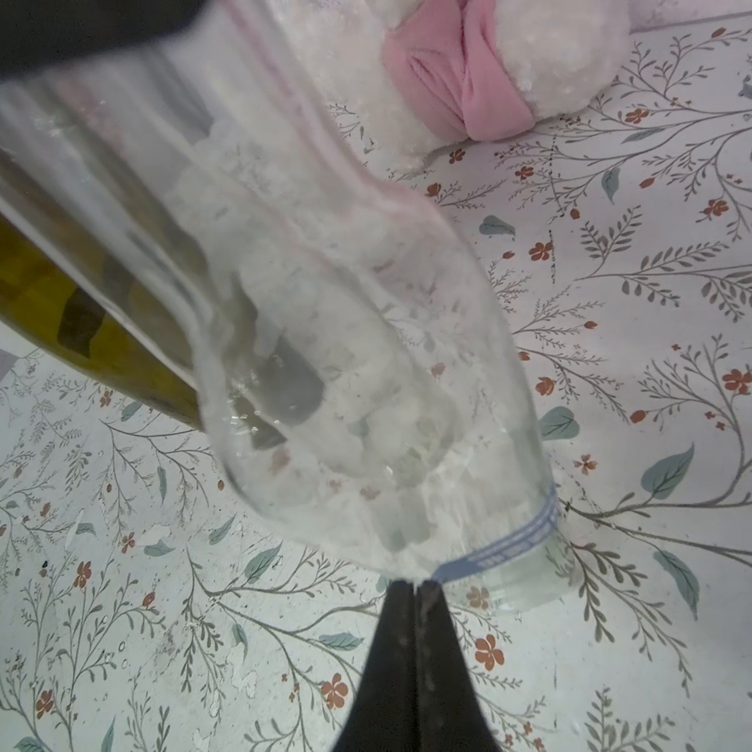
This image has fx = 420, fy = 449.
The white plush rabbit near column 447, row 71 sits 32.7 centimeters from the gripper's fingertips.
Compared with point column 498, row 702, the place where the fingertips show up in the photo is higher.
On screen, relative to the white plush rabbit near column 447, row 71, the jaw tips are lower.
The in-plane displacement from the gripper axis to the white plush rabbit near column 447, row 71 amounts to 2.1 centimeters to the right and 13.1 centimeters up.
